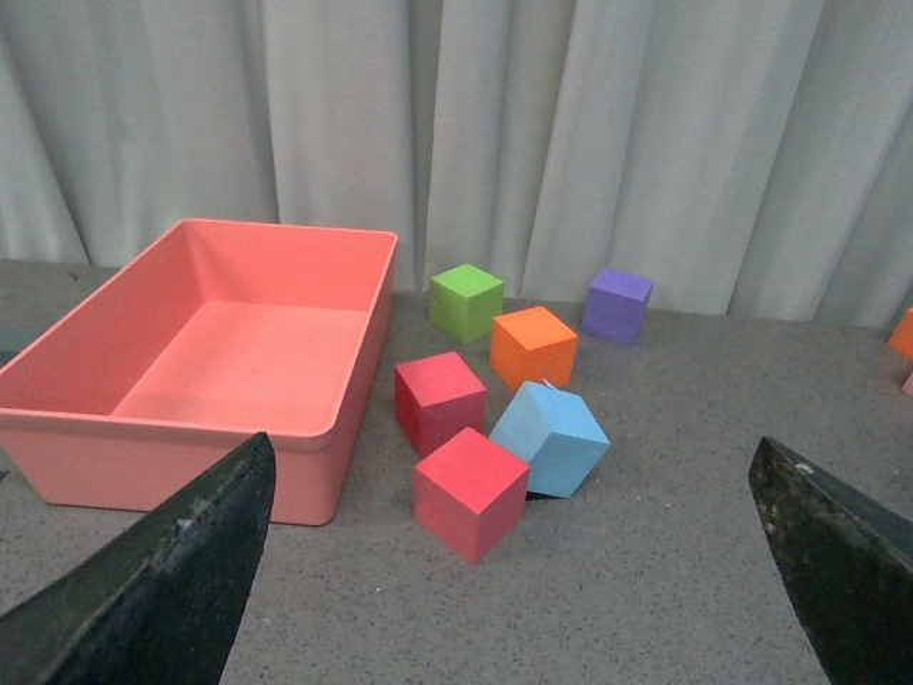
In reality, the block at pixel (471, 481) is eighty-three millimetres wide.
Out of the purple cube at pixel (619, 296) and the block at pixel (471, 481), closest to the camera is the block.
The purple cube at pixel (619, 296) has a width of sixty-five millimetres.
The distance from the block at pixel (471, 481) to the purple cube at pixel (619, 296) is three hundred twenty-six millimetres.
